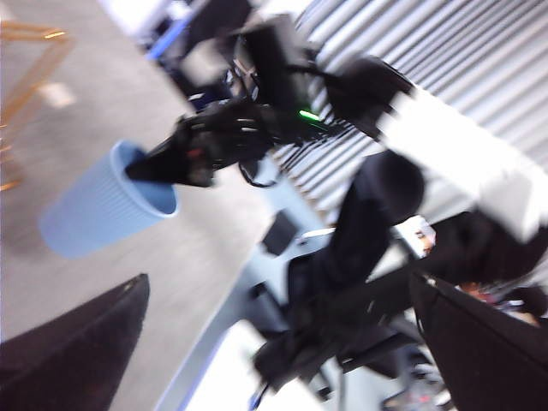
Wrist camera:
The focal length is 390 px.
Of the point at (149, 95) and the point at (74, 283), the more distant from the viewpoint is the point at (149, 95).
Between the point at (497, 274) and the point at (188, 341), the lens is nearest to the point at (497, 274).
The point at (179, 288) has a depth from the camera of 55.3 centimeters.
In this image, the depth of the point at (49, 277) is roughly 41.4 centimeters.
